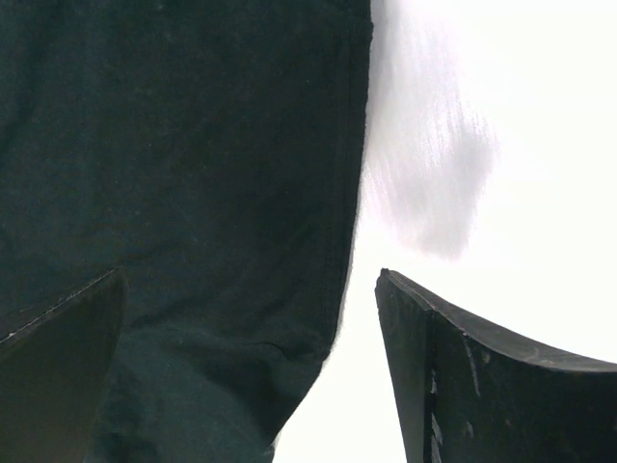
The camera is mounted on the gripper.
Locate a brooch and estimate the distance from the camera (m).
I don't see a brooch.
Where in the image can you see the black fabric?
[147, 174]
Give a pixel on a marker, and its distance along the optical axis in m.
There isn't a marker in this view.
